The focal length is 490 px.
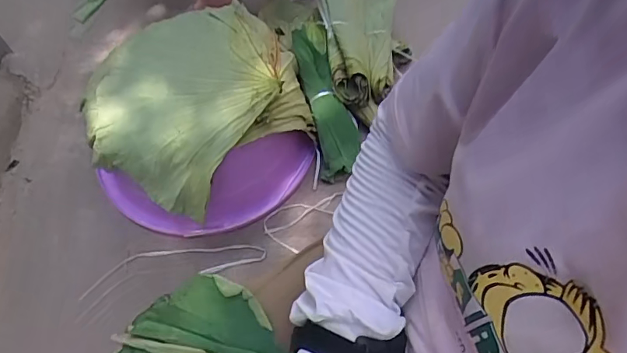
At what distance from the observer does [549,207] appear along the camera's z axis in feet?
0.753

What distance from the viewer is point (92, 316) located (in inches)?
34.81

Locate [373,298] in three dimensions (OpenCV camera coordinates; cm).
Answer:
(4.7, 9.5, 37.9)

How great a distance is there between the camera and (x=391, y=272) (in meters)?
0.383

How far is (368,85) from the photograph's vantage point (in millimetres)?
967

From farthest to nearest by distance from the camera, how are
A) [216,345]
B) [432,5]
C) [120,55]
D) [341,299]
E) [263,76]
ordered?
[432,5]
[120,55]
[263,76]
[216,345]
[341,299]

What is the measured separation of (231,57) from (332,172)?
0.293m

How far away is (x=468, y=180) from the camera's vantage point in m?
0.274

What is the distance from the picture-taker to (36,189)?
3.505 feet

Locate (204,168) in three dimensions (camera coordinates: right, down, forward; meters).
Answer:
(-0.181, -0.014, 0.808)

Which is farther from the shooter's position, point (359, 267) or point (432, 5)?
point (432, 5)

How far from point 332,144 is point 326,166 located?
50 millimetres

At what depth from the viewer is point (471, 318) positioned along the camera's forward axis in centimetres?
28.9

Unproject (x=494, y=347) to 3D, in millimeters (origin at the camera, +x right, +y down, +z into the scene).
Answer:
(101, 95, 271)

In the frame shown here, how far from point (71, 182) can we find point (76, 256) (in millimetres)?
214

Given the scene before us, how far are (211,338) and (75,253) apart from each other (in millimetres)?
650

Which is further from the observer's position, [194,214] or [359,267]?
[194,214]

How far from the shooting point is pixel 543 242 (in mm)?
235

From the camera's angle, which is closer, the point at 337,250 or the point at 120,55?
the point at 337,250

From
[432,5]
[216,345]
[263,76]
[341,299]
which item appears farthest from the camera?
[432,5]

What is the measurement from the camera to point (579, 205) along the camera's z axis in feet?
0.717

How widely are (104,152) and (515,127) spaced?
2.601 feet

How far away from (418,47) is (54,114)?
863mm
